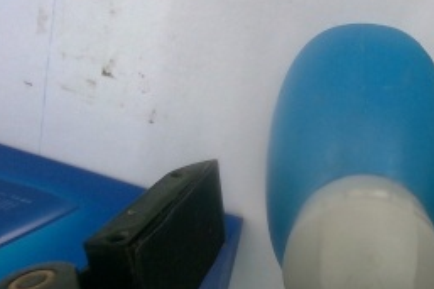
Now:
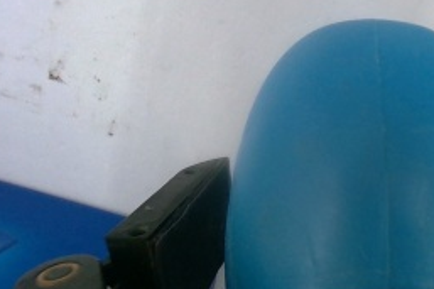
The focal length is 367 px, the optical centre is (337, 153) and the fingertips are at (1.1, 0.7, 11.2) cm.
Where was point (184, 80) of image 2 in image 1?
[214, 75]
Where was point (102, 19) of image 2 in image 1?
[148, 25]
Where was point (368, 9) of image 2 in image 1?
[369, 16]
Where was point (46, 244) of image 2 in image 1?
[100, 210]
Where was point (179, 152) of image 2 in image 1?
[208, 138]
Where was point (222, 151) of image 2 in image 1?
[245, 136]
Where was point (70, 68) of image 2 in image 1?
[119, 66]
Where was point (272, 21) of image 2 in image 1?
[289, 26]
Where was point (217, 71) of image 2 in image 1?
[241, 68]
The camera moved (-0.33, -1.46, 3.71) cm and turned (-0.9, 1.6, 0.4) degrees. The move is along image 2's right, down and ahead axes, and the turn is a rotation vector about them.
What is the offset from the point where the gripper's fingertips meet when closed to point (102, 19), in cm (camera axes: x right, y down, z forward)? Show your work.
Same point in image 1: (148, 25)
Lens distortion: small
With the camera's turn undone = (148, 25) rotated by (0.9, -1.6, -0.4) degrees = (133, 18)
Disparity in x = 133 - 102 = 31 px
Pixels from centre = 133 - 337 = -204 px
Depth = (focal length * move right - pixels from centre * move ahead) / disparity = (367 * (-0.33) - (-204) * 3.71) / 31 = (-121.11 - (-756.84)) / 31 = 635.73 / 31 = 20.5 cm
Right of the camera ~ -13.3 cm
Down from the camera ~ -7.6 cm
From the fingertips = (right, down, depth) - fingertips = (-13.3, -7.6, 20.5) - (1.1, 0.7, 11.2) = (-14.4, -8.3, 9.3) cm
Between the fingers? no
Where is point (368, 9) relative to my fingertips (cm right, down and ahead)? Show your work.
Same point in image 1: (369, 16)
Lens distortion: small
With the camera's turn undone = (369, 16) rotated by (0.9, -1.6, -0.4) degrees = (358, 9)
Disparity in x = 358 - 368 = -10 px
Pixels from centre = 358 - 337 = 21 px
Depth = (focal length * move right - pixels from centre * move ahead) / disparity = (367 * (-0.33) - 21 * 3.71) / (-10) = (-121.11 - 77.91) / (-10) = -199.02 / (-10) = 19.9 cm
Right of the camera = (x - centre x) * depth / focal length = (368 - 337) * 19.9 / 367 = 1.7 cm
Down from the camera = (y - centre y) * depth / focal length = (9 - 153) * 19.9 / 367 = -7.8 cm
From the fingertips = (right, down, depth) - fingertips = (1.7, -7.8, 19.9) - (1.1, 0.7, 11.2) = (0.6, -8.5, 8.7) cm
Between the fingers? no
